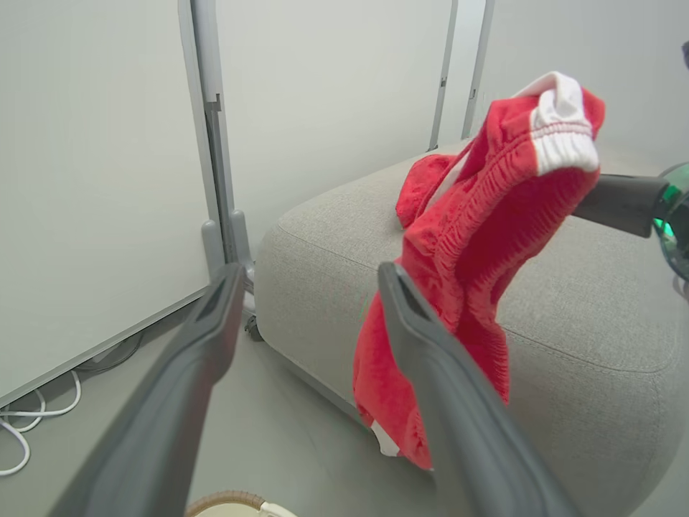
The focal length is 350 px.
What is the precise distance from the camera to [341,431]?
0.60 metres

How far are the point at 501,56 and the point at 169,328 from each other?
1377 millimetres

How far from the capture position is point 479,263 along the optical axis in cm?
16.3

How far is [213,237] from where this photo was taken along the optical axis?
78.0 cm

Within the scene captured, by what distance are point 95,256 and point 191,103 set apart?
33.4 centimetres

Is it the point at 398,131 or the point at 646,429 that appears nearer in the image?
the point at 646,429

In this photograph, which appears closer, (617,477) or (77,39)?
(617,477)

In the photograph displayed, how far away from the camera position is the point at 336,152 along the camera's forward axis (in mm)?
1041

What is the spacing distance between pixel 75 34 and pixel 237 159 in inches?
14.18

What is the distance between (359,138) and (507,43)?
0.63 meters

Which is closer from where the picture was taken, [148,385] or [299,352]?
[148,385]

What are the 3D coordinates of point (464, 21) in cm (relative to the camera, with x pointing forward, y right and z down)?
(125.4, 44.1, -86.8)

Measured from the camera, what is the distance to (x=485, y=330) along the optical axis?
0.18m

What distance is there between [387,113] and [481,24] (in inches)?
18.94

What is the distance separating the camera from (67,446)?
0.54 m

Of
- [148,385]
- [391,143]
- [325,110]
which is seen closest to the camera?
[148,385]

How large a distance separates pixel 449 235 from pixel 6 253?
2.080 feet

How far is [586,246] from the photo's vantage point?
17.12 inches

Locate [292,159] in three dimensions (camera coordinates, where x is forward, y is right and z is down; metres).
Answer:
(0.904, -0.136, -0.261)

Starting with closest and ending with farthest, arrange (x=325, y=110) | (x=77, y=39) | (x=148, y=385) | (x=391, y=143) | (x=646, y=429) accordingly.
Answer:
(x=148, y=385) < (x=646, y=429) < (x=77, y=39) < (x=325, y=110) < (x=391, y=143)

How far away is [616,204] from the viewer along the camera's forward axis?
0.15 meters

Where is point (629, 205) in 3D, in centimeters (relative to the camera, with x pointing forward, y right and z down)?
(15.1, 12.1, -2.2)

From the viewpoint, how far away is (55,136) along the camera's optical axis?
476 mm
